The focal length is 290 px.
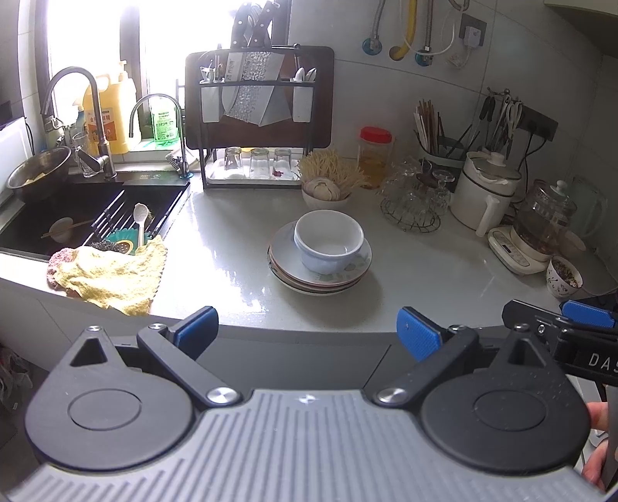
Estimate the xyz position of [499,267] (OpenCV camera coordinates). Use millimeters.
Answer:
(482, 61, 618)

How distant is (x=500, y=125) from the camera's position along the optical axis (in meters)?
0.700

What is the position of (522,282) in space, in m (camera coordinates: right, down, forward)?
(0.537, 0.101, 0.580)

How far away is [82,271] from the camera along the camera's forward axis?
1.482 feet

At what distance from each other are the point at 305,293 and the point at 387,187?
14.14 inches

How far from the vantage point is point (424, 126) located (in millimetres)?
721

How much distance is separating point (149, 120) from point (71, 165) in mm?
345

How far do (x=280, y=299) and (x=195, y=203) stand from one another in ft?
1.229

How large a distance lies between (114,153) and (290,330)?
0.882 m

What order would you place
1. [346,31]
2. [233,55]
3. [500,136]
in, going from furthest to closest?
1. [500,136]
2. [346,31]
3. [233,55]

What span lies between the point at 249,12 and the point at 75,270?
669mm

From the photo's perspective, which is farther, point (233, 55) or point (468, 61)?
point (468, 61)

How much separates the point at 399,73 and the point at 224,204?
621 mm

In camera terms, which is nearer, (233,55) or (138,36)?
(233,55)

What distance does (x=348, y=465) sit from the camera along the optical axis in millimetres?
40

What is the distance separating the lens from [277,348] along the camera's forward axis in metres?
0.482

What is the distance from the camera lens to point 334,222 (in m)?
0.554

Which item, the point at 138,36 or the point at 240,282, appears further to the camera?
the point at 138,36

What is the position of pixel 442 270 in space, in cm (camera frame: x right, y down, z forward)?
(29.5, 6.1, 59.3)

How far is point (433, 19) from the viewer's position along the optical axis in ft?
1.942

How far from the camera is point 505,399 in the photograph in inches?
1.93

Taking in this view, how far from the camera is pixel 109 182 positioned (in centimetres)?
77.0

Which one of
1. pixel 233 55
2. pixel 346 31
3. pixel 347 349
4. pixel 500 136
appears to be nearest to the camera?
pixel 347 349
